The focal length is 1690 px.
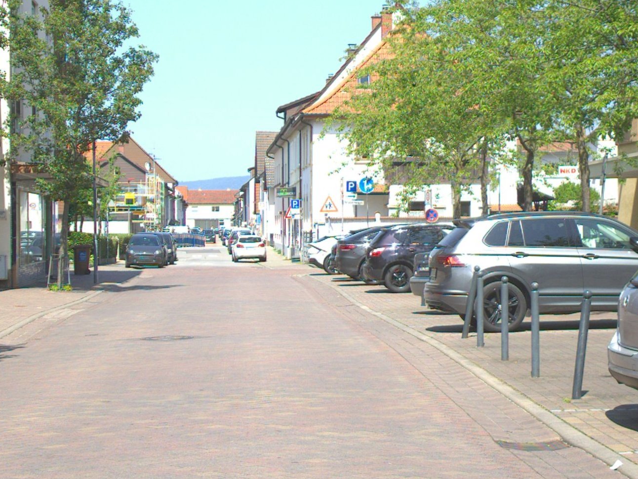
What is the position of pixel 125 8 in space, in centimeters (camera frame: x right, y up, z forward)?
(-492, 582, 4285)

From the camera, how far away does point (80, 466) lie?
35.9 ft

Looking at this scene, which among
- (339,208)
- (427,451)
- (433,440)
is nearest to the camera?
(427,451)

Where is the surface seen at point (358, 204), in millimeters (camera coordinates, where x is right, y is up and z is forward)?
(1482, 1310, 63532)

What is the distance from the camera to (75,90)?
44.1 meters

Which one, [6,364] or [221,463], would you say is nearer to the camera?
[221,463]

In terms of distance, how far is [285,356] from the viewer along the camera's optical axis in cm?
2033

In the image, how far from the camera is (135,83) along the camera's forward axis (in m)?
43.2

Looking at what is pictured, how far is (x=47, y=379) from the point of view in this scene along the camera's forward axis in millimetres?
18135

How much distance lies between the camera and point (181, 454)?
451 inches

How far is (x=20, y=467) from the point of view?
432 inches

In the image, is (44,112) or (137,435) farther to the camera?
(44,112)

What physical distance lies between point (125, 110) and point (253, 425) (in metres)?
30.0

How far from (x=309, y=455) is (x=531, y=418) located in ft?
10.6

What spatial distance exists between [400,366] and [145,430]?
237 inches

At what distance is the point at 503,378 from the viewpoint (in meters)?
17.0

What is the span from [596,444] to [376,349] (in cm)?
926

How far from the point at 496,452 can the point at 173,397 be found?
4.68m

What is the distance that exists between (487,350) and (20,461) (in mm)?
9748

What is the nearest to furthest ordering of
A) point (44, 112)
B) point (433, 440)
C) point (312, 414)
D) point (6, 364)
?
point (433, 440), point (312, 414), point (6, 364), point (44, 112)

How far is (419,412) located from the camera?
569 inches

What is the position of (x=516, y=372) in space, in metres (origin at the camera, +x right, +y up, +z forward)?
(2.02, -1.36, 17.40)

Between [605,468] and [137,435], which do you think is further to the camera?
[137,435]
